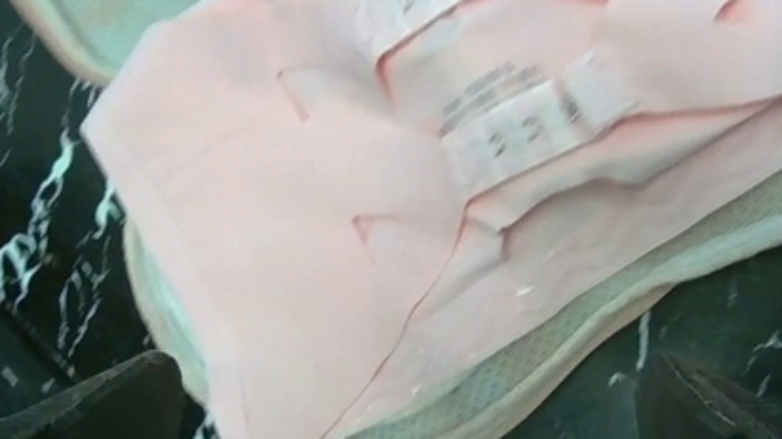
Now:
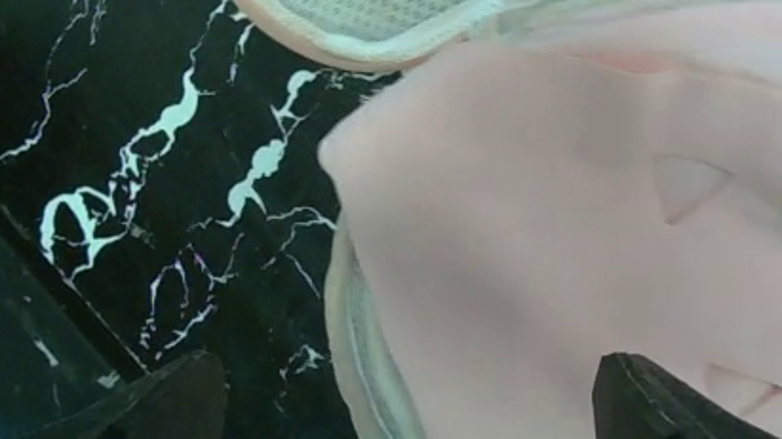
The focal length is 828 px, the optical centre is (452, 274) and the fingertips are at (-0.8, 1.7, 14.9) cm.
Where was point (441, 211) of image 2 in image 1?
[159, 150]
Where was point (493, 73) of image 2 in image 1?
[162, 41]
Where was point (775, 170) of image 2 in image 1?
[334, 51]
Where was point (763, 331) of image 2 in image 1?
[377, 178]
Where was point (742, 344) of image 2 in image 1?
[367, 192]
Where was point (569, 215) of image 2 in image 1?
[237, 131]
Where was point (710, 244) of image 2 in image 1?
[333, 127]
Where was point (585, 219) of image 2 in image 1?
[248, 131]
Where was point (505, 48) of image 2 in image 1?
[175, 28]
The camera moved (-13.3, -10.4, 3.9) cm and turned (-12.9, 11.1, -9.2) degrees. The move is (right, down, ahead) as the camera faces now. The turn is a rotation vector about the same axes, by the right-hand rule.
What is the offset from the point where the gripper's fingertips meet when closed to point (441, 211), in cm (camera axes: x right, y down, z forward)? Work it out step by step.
In image 1: (159, 150)
Lens distortion: small
Without the rotation = (159, 150) rotated by (12.9, -11.1, 9.2) degrees = (-22, -142)
Parallax in x = -22 − 441 = -463 px
Pixels from centre = -22 − 452 = -474 px
Depth = (focal length × move right − pixels from centre × move ahead) / parallax = (828 × (-13.3) − (-474) × 3.9) / (-463) = (-11012.4 − (-1848.6)) / (-463) = -9163.8 / (-463) = 19.8 cm
Right of the camera = (x − centre x) × depth / focal length = (441 − 452) × 19.8 / 828 = -0.3 cm
Down from the camera = (y − centre y) × depth / focal length = (211 − 274) × 19.8 / 828 = -1.5 cm
From the fingertips = (right, down, depth) − fingertips = (-0.3, -1.5, 19.8) − (-0.8, 1.7, 14.9) = (0.5, -3.2, 4.9) cm
Between the fingers? no
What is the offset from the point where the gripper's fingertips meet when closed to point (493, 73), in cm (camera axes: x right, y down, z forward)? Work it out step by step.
In image 1: (162, 41)
Lens distortion: small
Without the rotation = (162, 41) rotated by (12.9, -11.1, 9.2) degrees = (-10, -282)
Parallax in x = -10 − 493 = -503 px
Pixels from centre = -10 − 452 = -462 px
Depth = (focal length × move right − pixels from centre × move ahead) / parallax = (828 × (-13.3) − (-462) × 3.9) / (-503) = (-11012.4 − (-1801.8)) / (-503) = -9210.6 / (-503) = 18.3 cm
Right of the camera = (x − centre x) × depth / focal length = (493 − 452) × 18.3 / 828 = 0.9 cm
Down from the camera = (y − centre y) × depth / focal length = (73 − 274) × 18.3 / 828 = -4.4 cm
From the fingertips = (right, down, depth) − fingertips = (0.9, -4.4, 18.3) − (-0.8, 1.7, 14.9) = (1.7, -6.1, 3.4) cm
Between the fingers? no
